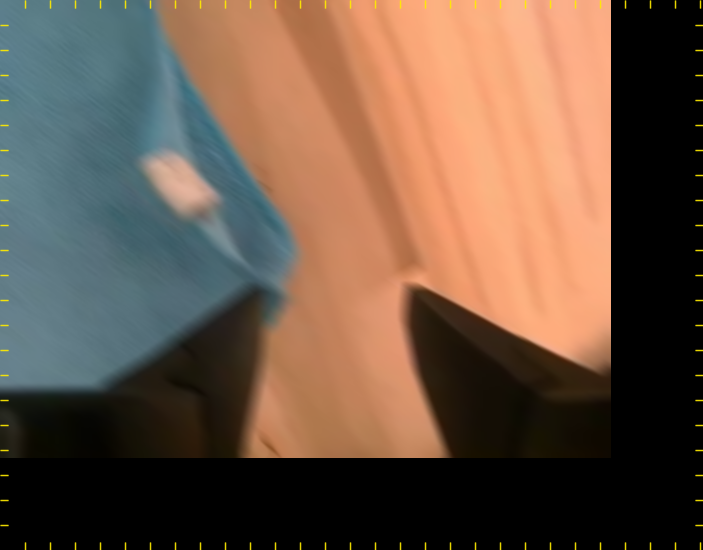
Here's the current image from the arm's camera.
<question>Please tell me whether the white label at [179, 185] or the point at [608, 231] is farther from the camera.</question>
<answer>the point at [608, 231]</answer>
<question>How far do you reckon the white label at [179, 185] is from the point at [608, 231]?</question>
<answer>25.9 centimetres</answer>
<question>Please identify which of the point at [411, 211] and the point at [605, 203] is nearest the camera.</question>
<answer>the point at [411, 211]</answer>
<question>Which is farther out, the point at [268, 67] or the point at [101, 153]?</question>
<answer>the point at [268, 67]</answer>
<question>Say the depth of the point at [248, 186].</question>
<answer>17.5 centimetres</answer>
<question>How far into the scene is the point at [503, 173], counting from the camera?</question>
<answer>23.0 centimetres</answer>
